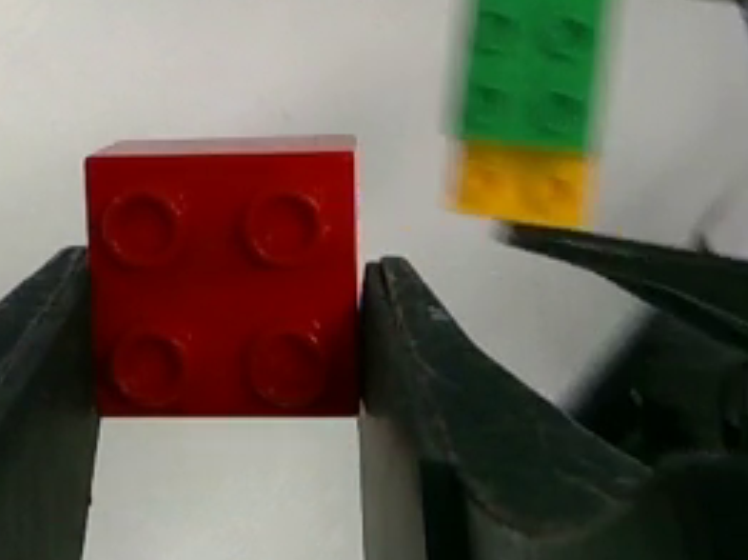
1. hey which is further back, the green brick seen at <538, 21> or the square red studded plastic brick seen at <226, 264>
The green brick.
2. How broad is the square red studded plastic brick seen at <226, 264>?
About 30 millimeters.
